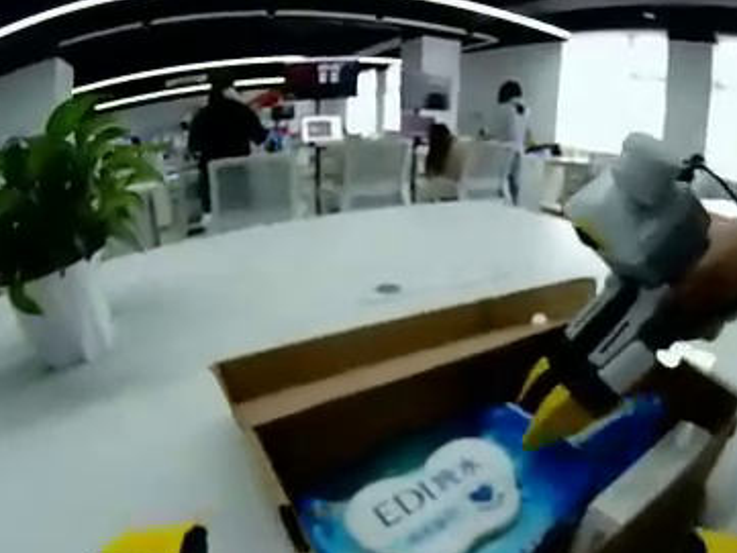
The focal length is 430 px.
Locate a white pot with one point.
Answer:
[70,319]

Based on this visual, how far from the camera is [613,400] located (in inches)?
8.39

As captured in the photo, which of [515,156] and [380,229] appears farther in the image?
[515,156]

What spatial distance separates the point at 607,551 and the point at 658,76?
5206mm

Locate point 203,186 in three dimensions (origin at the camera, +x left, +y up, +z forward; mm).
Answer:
(1079, 593, 2613)

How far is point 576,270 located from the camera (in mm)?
721

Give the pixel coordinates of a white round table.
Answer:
[17,472]

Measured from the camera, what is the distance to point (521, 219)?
111.5 cm

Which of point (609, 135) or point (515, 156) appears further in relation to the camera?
point (609, 135)

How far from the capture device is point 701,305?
0.629ft

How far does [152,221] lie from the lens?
9.862 feet

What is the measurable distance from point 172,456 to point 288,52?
7.062 meters

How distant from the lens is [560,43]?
15.234 ft

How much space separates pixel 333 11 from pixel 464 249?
5052 millimetres

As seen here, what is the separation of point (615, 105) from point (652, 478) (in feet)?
17.356

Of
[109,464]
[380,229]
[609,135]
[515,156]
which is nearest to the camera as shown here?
[109,464]

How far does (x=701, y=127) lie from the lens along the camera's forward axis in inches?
131.05

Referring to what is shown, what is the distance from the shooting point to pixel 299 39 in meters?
5.976

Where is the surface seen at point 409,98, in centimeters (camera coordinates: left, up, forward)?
(-30.2, 156.6, 356.1)
